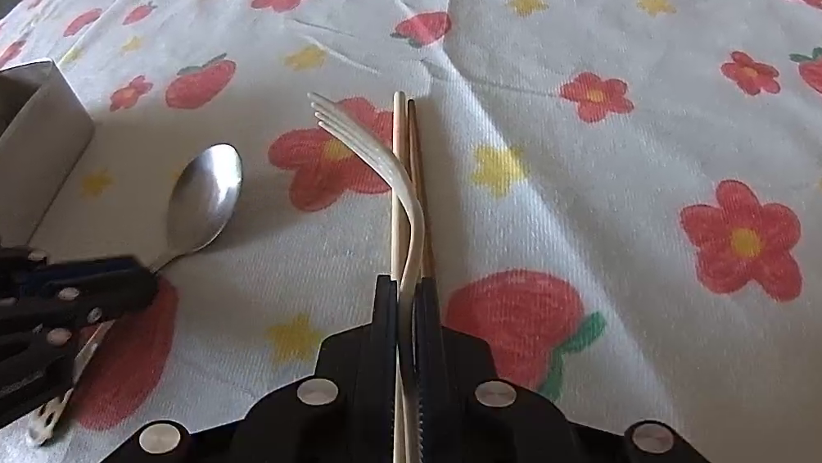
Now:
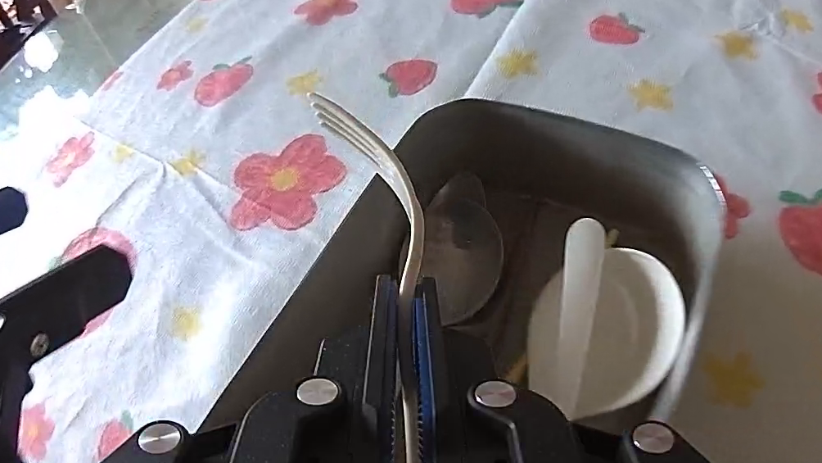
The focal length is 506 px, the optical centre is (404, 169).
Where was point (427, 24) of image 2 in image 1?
[46, 50]
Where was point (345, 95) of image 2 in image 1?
out of view
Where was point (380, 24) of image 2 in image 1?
[25, 59]
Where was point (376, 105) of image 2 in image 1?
hidden
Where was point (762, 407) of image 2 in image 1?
[107, 195]
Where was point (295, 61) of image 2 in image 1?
out of view
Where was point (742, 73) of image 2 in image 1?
[205, 7]
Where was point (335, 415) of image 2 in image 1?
on the gripper
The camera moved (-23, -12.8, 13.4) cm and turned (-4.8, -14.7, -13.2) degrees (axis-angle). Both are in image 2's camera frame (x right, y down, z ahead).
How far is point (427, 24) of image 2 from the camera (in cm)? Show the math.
Match in image 1: (46, 50)
Lens distortion: too large to triangulate
Estimated depth ≈ 34.1 cm
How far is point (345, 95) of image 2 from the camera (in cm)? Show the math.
Match in image 1: out of view, so can't triangulate
Estimated depth ≈ 30.8 cm
